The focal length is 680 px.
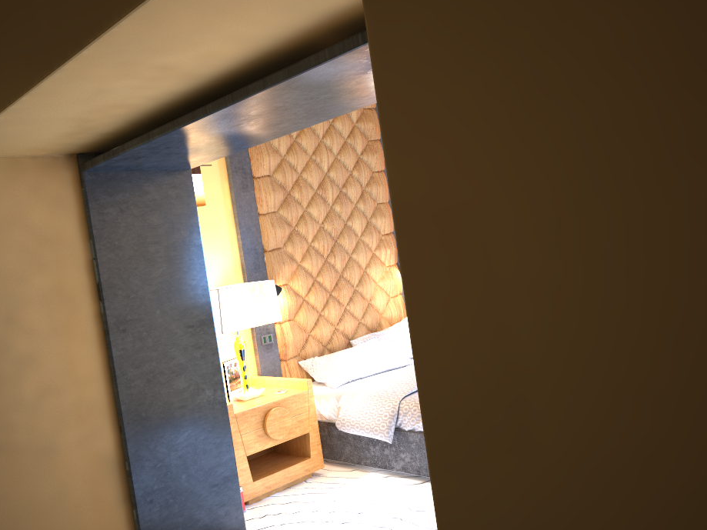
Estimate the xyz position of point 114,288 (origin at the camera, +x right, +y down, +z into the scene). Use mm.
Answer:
(-1157, 116, 3316)

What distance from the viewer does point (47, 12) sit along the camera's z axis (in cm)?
199

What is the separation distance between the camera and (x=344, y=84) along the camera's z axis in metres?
2.27

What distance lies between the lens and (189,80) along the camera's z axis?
90.3 inches

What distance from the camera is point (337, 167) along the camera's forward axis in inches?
235

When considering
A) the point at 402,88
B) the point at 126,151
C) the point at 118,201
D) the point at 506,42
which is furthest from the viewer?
the point at 118,201

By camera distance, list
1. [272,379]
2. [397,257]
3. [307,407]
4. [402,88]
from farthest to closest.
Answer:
[397,257] > [272,379] > [307,407] > [402,88]

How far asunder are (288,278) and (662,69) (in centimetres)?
482

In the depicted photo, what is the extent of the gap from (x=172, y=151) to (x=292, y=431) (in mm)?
2317

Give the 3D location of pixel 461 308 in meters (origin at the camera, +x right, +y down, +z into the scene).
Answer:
(0.16, 0.07, 1.04)

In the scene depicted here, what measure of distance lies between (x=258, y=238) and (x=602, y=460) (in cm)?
464

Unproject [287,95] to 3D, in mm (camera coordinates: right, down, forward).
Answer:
(-223, -572, 2309)

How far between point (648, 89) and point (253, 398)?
4264mm

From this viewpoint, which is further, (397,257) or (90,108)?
(397,257)

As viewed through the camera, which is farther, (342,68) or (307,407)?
(307,407)

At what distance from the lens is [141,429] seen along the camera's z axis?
3348 mm

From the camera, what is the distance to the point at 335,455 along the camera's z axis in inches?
195

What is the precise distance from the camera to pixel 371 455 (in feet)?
15.3

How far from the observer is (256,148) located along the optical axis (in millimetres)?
5400

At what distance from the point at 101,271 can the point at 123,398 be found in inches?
24.3

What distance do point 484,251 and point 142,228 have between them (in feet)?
9.04

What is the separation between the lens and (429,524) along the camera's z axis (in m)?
3.72
